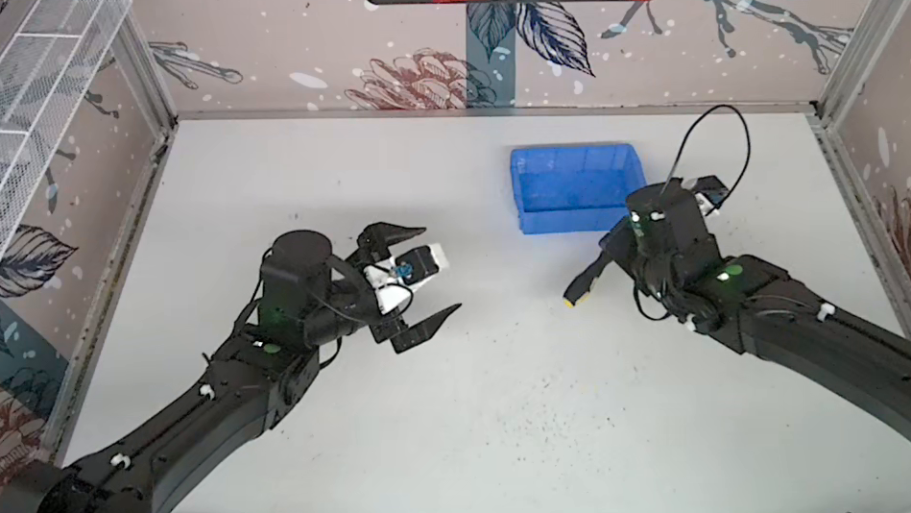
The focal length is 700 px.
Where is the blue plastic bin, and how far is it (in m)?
(559, 190), 1.110 m
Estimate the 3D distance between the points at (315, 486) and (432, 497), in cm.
14.6
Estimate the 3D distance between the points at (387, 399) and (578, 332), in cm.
27.2
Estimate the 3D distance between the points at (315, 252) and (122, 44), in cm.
67.6
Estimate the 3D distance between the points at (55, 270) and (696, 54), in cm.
105.0
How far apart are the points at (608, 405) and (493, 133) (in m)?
0.53
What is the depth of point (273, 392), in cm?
60.6
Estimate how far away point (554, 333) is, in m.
0.97
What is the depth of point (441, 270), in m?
0.70
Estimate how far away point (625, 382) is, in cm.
91.6
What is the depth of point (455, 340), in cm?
95.7
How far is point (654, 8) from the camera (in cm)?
112.5
